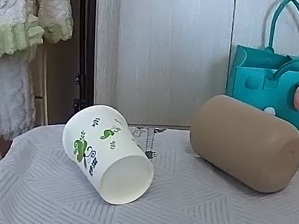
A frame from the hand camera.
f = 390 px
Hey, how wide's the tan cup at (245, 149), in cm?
7.8 centimetres.

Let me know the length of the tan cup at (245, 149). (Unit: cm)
12.2 centimetres.

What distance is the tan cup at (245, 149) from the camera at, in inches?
14.4 inches.

